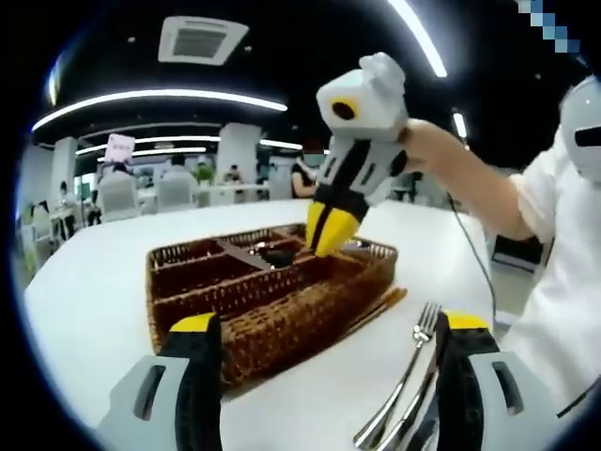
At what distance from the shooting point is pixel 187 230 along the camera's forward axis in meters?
0.503

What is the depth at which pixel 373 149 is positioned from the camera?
17.8 cm

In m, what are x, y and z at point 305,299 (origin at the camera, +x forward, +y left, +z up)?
(0.245, 0.013, -0.088)

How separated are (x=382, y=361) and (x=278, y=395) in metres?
0.100

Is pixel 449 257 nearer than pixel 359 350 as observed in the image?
No

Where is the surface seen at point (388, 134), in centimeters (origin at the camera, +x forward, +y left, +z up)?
(16.3, -6.8, 9.0)

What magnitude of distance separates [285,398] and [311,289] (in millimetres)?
166

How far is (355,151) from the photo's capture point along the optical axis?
0.649ft

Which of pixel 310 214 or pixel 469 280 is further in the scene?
pixel 469 280

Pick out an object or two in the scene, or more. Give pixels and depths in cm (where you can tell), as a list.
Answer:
- fork (420, 335): 18.0 cm
- white table (94, 282)
- wicker tray (282, 315)

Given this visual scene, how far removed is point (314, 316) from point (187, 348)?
4.79 inches

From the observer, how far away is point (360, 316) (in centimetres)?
21.8

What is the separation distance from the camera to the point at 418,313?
221 mm

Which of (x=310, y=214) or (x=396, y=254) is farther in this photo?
(x=396, y=254)

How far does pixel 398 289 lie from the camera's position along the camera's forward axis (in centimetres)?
27.2

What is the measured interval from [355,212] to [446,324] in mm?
120

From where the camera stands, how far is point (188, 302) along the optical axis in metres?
0.157

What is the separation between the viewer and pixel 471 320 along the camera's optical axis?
0.078 meters
